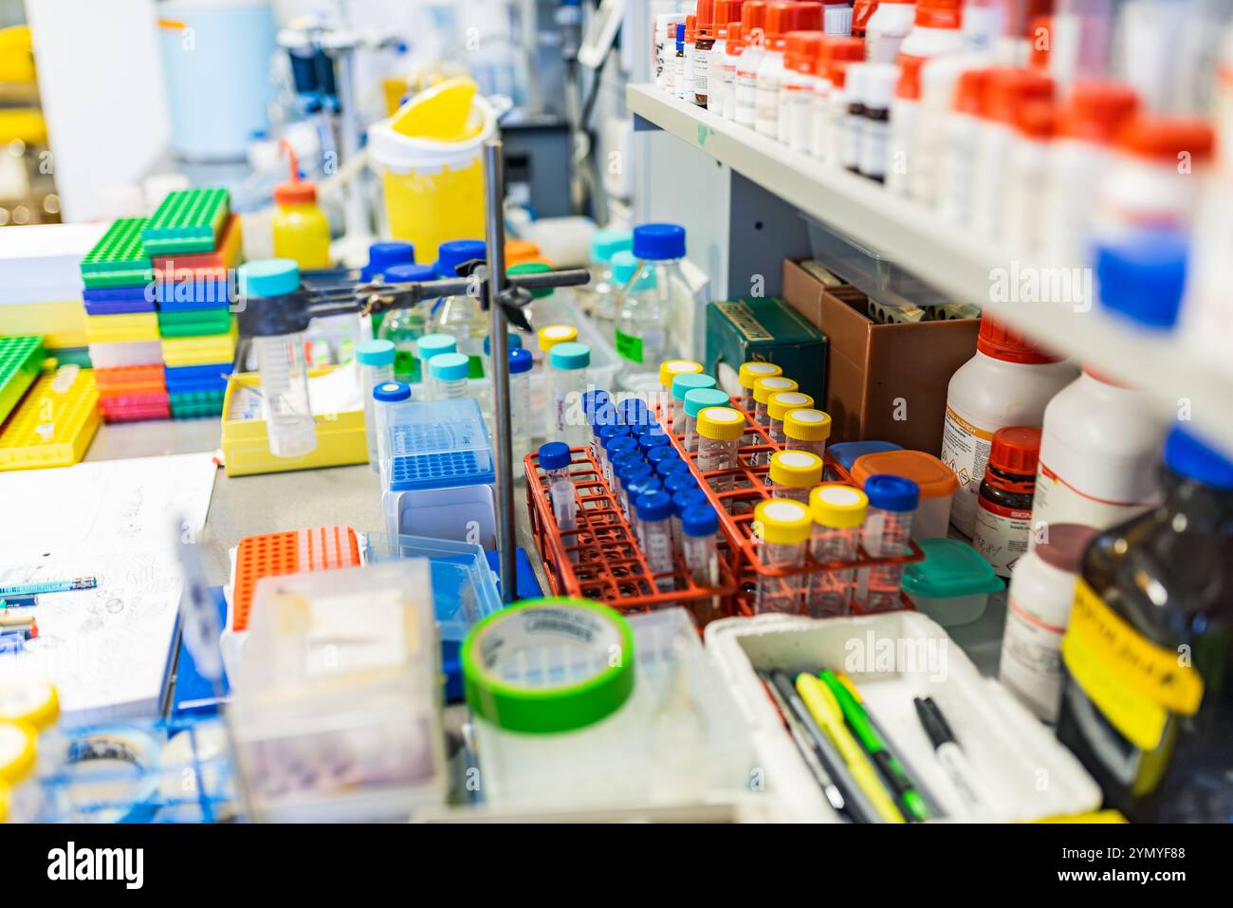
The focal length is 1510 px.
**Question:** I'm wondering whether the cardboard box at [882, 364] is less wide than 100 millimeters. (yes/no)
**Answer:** no

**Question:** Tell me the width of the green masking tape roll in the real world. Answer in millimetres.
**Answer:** 115

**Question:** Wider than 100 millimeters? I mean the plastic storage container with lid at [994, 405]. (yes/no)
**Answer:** no

